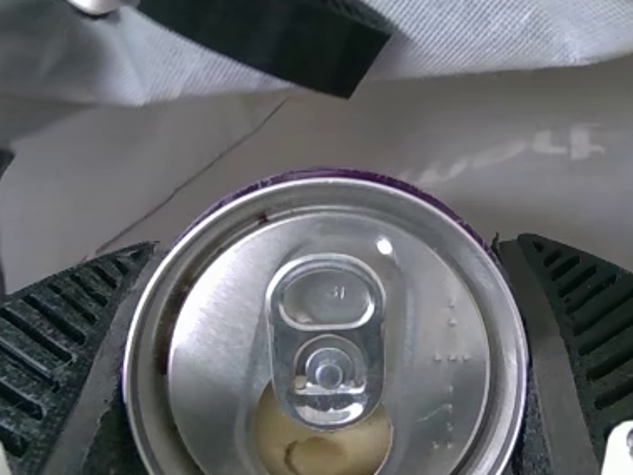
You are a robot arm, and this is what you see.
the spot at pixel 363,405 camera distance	86 millimeters
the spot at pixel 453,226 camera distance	88 millimeters
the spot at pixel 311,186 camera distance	89 millimeters
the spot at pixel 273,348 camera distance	87 millimeters
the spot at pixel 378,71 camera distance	186 millimeters
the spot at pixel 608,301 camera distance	91 millimeters
